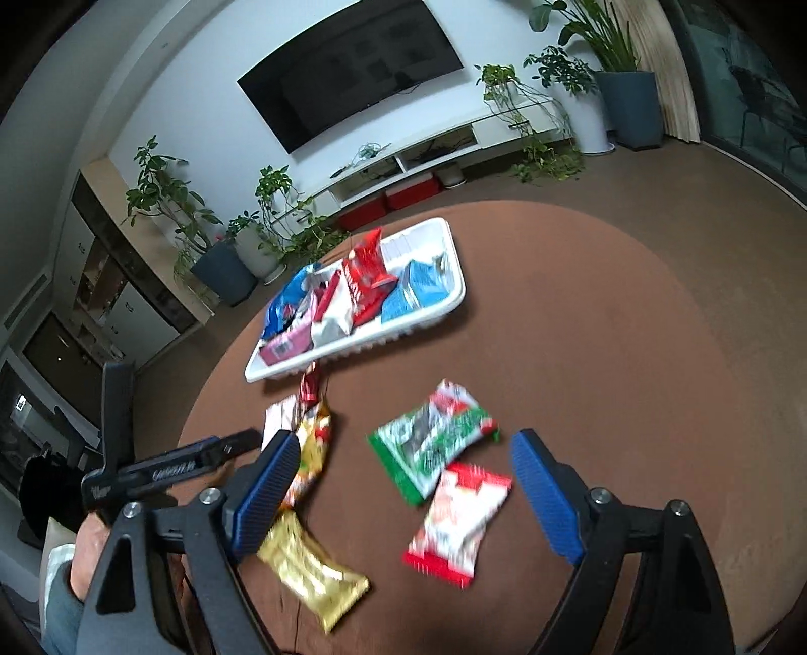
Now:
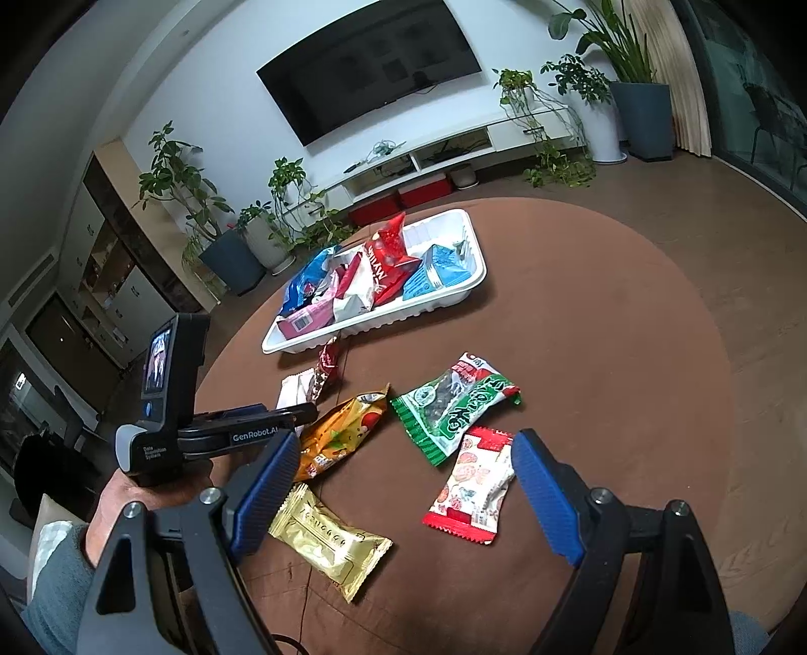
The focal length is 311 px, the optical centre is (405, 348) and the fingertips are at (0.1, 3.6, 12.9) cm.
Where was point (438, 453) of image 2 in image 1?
[415, 492]
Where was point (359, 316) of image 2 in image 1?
[337, 342]
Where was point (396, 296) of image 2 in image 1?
[375, 317]
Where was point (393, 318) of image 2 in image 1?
[372, 342]
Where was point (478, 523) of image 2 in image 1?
[455, 566]
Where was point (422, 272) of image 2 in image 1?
[400, 292]
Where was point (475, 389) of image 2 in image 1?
[453, 423]
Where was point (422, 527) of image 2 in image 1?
[401, 566]
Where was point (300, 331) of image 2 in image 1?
[280, 357]
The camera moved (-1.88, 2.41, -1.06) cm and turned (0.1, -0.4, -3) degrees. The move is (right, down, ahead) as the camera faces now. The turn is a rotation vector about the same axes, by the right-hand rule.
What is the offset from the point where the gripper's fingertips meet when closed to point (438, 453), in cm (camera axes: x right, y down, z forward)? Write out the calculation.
Same point in image 1: (415, 492)
Lens distortion: too large to triangulate
Estimated depth ≈ 19.5 cm
Right of the camera ≈ 2.2 cm
Down from the camera ≈ 6.9 cm
Offset = (right, down, depth) - fingertips = (2.2, 6.9, 19.5) - (0.1, 3.6, 12.9) = (2.1, 3.3, 6.6) cm
If I closed now, would that point be between the fingertips? no
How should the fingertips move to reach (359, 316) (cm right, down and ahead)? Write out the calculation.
Same point in image 1: (337, 342)
Lens distortion: small
Without the rotation = (337, 342) rotated by (-0.1, 0.4, 3) degrees = (340, 339)
Parallax in y = 339 - 316 = 23 px
Pixels from centre = 339 - 348 = -9 px
Depth = (focal length * move down - pixels from centre * move ahead) / parallax = (311 * 2.41 - (-9) * (-1.06)) / 23 = (749.51 - 9.54) / 23 = 739.97 / 23 = 32.2 cm
Right of the camera = (x - centre x) * depth / focal length = (359 - 405) * 32.2 / 311 = -4.8 cm
Down from the camera = (y - centre y) * depth / focal length = (316 - 348) * 32.2 / 311 = -3.3 cm
Offset = (right, down, depth) - fingertips = (-4.8, -3.3, 32.2) - (0.1, 3.6, 12.9) = (-4.9, -6.9, 19.3) cm
If I closed now, would that point be between the fingertips? no
